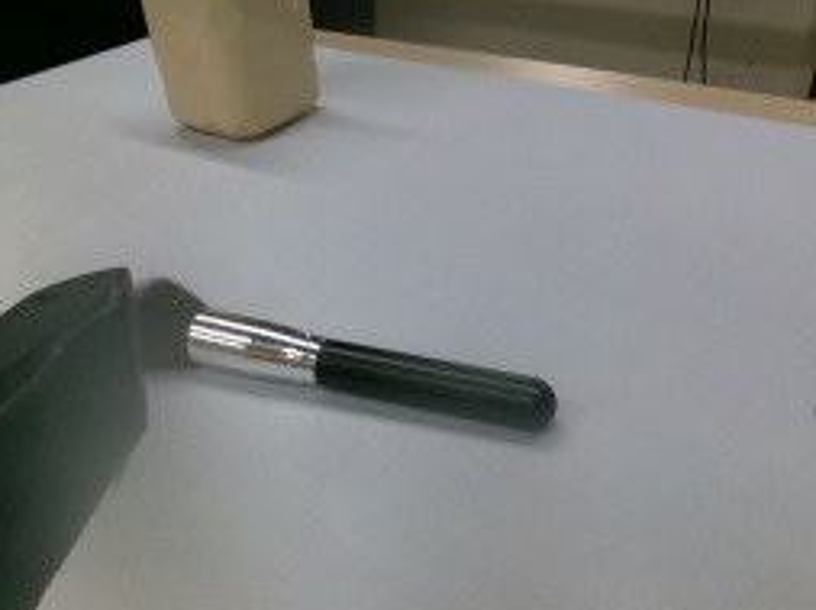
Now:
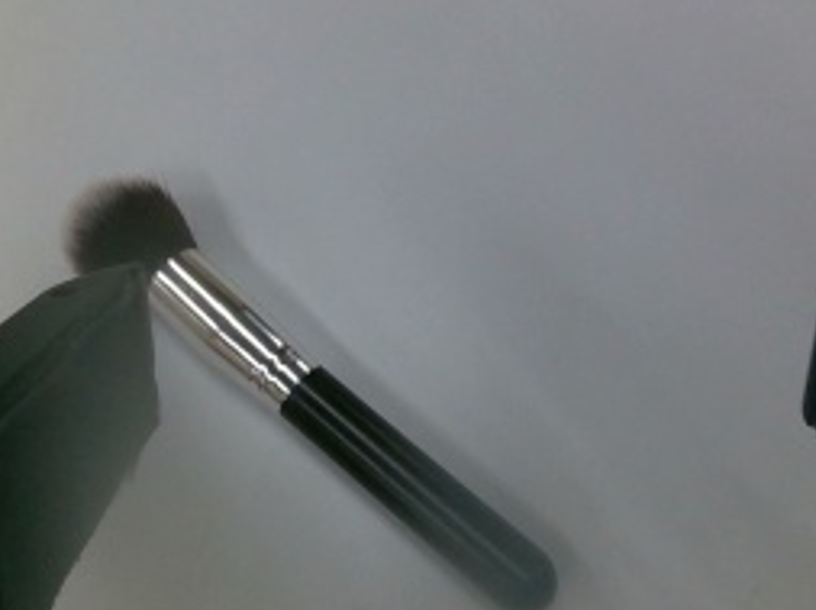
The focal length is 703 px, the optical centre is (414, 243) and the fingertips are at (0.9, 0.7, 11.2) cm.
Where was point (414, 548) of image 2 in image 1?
[434, 426]
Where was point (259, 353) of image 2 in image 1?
[287, 342]
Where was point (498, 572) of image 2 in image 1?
[509, 398]
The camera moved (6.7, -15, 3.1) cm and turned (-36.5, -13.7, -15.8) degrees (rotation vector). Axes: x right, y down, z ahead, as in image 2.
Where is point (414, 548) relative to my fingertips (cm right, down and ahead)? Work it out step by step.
In image 1: (434, 426)
Lens distortion: small
Without the rotation = (434, 426) rotated by (36.5, 13.7, 15.8) degrees = (626, -13)
Disparity in y = -13 - 548 = -561 px
Pixels from centre = -13 - 243 = -256 px
Depth = (focal length * move down - pixels from centre * move ahead) / disparity = (703 * (-15) - (-256) * 3.1) / (-561) = (-10545 - (-793.6)) / (-561) = -9751.4 / (-561) = 17.4 cm
Right of the camera = (x - centre x) * depth / focal length = (414 - 414) * 17.4 / 703 = 0.0 cm
Down from the camera = (y - centre y) * depth / focal length = (548 - 243) * 17.4 / 703 = 7.5 cm
From the fingertips = (right, down, depth) - fingertips = (0.0, 7.5, 17.4) - (0.9, 0.7, 11.2) = (-0.9, 6.8, 6.2) cm
Would the fingertips close on that exact spot? no
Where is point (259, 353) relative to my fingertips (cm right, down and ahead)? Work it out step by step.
In image 1: (287, 342)
Lens distortion: small
Without the rotation = (287, 342) rotated by (36.5, 13.7, 15.8) degrees = (499, -152)
Disparity in y = -152 - 353 = -505 px
Pixels from centre = -152 - 243 = -395 px
Depth = (focal length * move down - pixels from centre * move ahead) / disparity = (703 * (-15) - (-395) * 3.1) / (-505) = (-10545 - (-1224.5)) / (-505) = -9320.5 / (-505) = 18.5 cm
Right of the camera = (x - centre x) * depth / focal length = (259 - 414) * 18.5 / 703 = -4.1 cm
Down from the camera = (y - centre y) * depth / focal length = (353 - 243) * 18.5 / 703 = 2.9 cm
From the fingertips = (right, down, depth) - fingertips = (-4.1, 2.9, 18.5) - (0.9, 0.7, 11.2) = (-5.0, 2.2, 7.3) cm
Would the fingertips close on that exact spot? no
